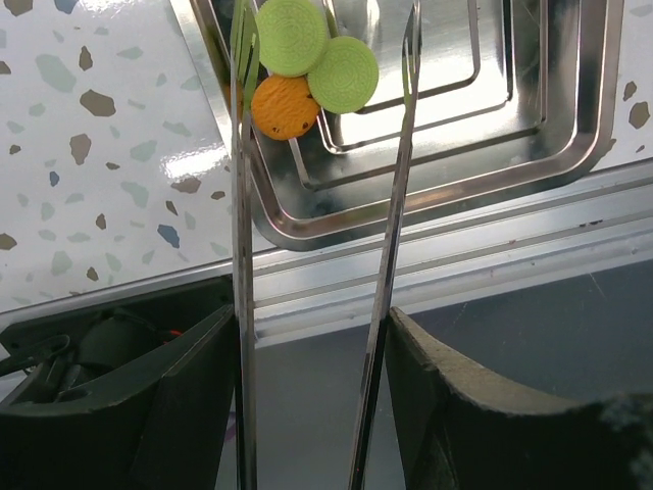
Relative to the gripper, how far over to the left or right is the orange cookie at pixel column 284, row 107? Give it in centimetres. Left by 2.2 cm.
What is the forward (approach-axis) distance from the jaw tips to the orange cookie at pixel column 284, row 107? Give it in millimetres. ~154 mm.
